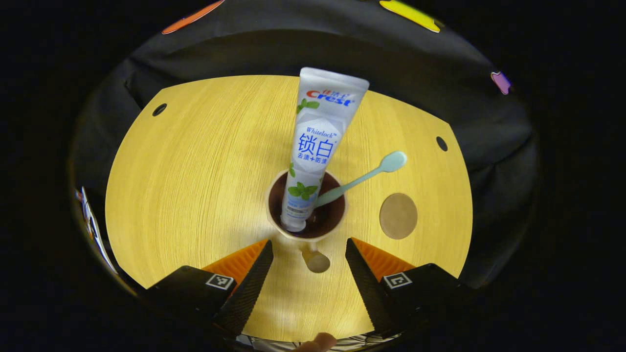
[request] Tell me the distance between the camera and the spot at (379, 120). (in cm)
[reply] About 32.6 cm.
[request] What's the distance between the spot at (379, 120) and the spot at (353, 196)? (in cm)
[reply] About 22.9 cm.
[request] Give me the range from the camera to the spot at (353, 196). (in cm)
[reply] About 25.2 cm.
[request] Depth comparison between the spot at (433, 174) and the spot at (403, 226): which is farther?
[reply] The spot at (433, 174).
